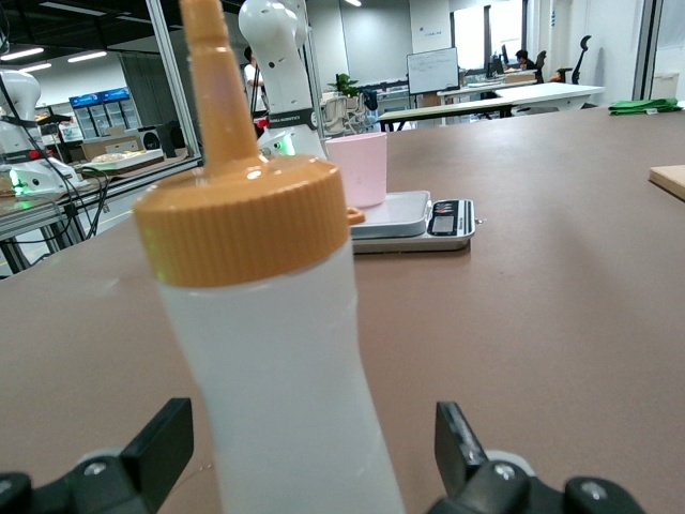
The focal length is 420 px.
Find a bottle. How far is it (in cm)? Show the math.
Location: (269, 354)
Edge pixels: (161, 296), (349, 239)
Size in pixels = sqrt((349 - 161)^2 + (296 - 239)^2) = 196 px
True size: about 4.7 cm
Depth = focal length * true size / size in pixels = 420 * 4.7 / 196 = 10.1 cm
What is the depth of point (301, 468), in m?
0.112
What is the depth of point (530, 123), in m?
1.330
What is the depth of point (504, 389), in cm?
24.7
